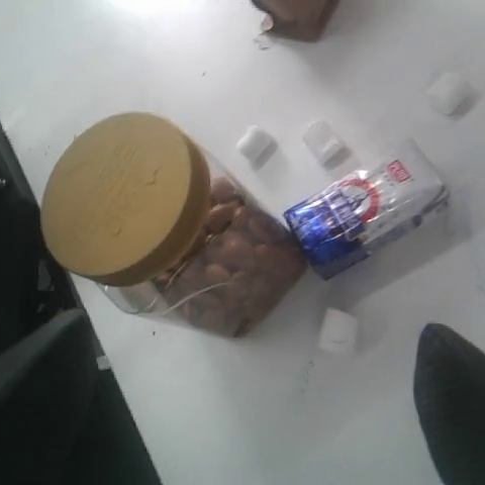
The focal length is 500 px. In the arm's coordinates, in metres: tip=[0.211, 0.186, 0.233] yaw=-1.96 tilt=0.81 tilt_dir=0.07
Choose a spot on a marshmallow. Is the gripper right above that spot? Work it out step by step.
Marshmallow: at (338, 330)
Going straight down, the gripper lands at: (401, 387)
Offset right in the picture ~ -0.035 m
Offset up in the picture ~ 0.034 m
Picture right, in the arm's axes = (cos(yaw), sin(yaw)) = (cos(-1.96), sin(-1.96)) = (-0.379, -0.925)
Picture up, in the arm's axes = (-sin(yaw), cos(yaw)) = (0.925, -0.379)
Move = offset right * picture right + offset up * picture up = -0.035 * (-0.379, -0.925) + 0.034 * (0.925, -0.379) = (0.045, 0.019) m
Target = tip + move = (0.211, 0.186) + (0.045, 0.019) = (0.256, 0.205) m
Length of the move = sqrt(0.045**2 + 0.019**2) = 0.049 m
Lined up (within 0.02 m)? 0.049 >= 0.02, so no
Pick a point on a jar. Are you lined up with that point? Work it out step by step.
Jar: at (138, 203)
Going straight down, the gripper lands at: (401, 387)
Offset right in the picture ~ -0.095 m
Offset up in the picture ~ 0.080 m
Picture right, in the arm's axes = (cos(yaw), sin(yaw)) = (cos(-1.96), sin(-1.96)) = (-0.379, -0.925)
Picture up, in the arm's axes = (-sin(yaw), cos(yaw)) = (0.925, -0.379)
Move = offset right * picture right + offset up * picture up = -0.095 * (-0.379, -0.925) + 0.080 * (0.925, -0.379) = (0.110, 0.058) m
Target = tip + move = (0.211, 0.186) + (0.110, 0.058) = (0.321, 0.244) m
Length of the move = sqrt(0.110**2 + 0.058**2) = 0.124 m
Lined up (within 0.02 m)? 0.124 >= 0.02, so no
